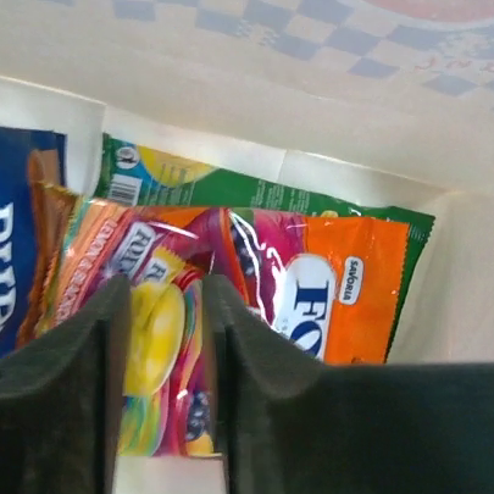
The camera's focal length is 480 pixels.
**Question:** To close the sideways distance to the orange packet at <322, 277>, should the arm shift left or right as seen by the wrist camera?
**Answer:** right

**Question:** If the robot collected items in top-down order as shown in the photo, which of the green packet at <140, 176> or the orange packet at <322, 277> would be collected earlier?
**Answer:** the green packet

